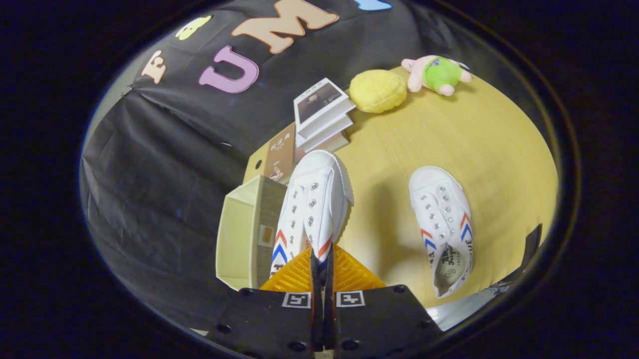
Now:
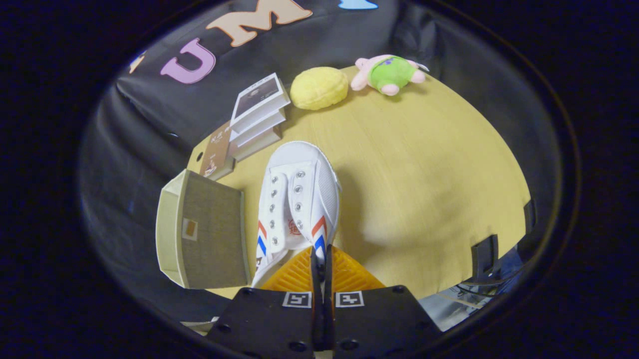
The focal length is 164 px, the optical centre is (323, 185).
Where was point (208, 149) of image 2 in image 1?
[269, 156]
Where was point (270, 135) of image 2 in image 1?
[339, 140]
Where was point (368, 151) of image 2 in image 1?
[440, 151]
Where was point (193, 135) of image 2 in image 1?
[247, 144]
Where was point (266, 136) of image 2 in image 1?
[335, 141]
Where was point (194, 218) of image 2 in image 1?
[271, 224]
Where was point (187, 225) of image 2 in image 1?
[264, 231]
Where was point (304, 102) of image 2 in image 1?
[369, 106]
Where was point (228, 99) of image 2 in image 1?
[281, 106]
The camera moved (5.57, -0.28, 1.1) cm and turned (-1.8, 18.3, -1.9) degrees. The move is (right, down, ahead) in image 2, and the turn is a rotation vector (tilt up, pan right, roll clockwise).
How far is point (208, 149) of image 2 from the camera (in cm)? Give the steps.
Same point in image 1: (269, 156)
Lens distortion: too large to triangulate
Depth ≈ 53.1 cm
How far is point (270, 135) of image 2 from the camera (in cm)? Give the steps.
Same point in image 1: (339, 140)
Lens distortion: too large to triangulate
Depth ≈ 40.9 cm
